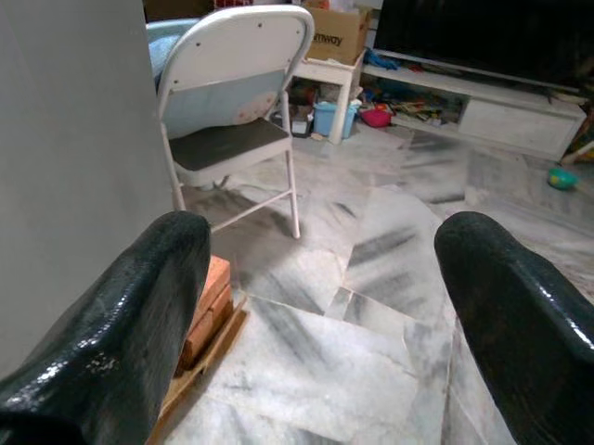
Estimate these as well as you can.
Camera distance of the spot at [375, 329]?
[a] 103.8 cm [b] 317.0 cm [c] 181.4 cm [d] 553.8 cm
[a]
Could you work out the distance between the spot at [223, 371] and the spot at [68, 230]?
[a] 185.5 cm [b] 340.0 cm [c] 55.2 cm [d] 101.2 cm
[c]
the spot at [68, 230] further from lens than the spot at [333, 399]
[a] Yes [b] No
[b]
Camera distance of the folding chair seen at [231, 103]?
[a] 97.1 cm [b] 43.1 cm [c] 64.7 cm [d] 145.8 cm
[a]
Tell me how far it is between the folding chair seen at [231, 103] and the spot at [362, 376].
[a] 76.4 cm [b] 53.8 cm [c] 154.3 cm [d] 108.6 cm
[a]
